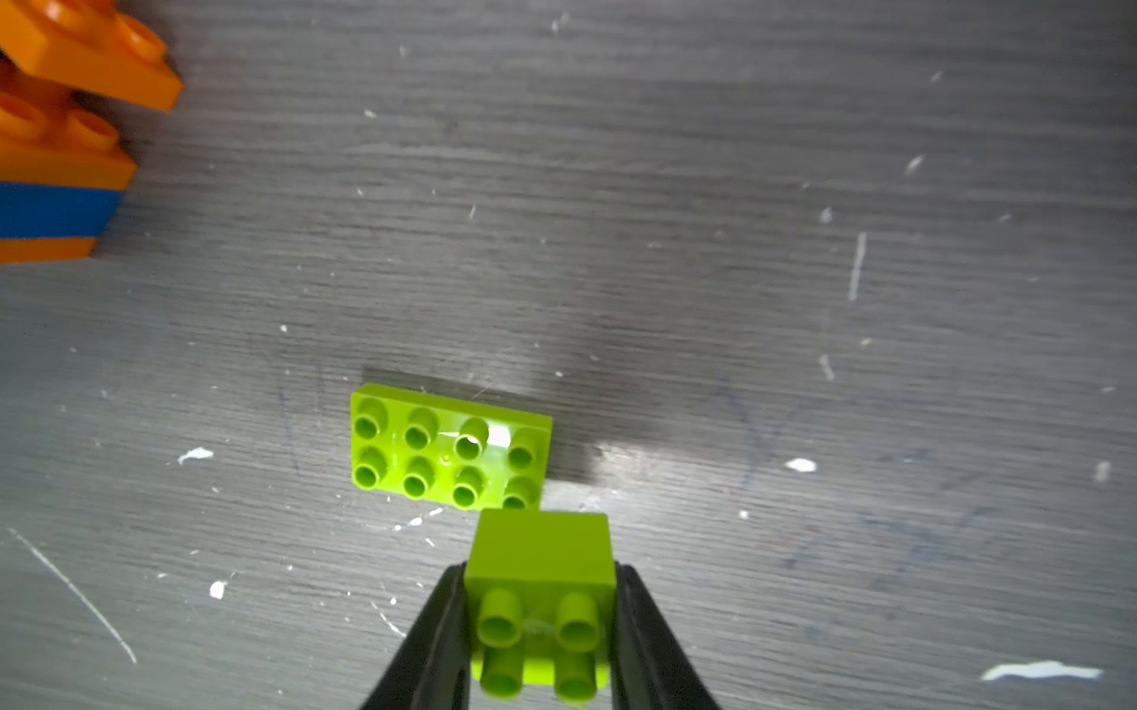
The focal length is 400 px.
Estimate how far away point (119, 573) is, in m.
0.173
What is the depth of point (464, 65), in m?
0.101
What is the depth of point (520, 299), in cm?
11.6
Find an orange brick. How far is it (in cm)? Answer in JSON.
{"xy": [108, 52], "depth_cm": 9.3}
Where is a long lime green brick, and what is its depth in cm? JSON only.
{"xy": [440, 449], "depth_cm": 12.0}
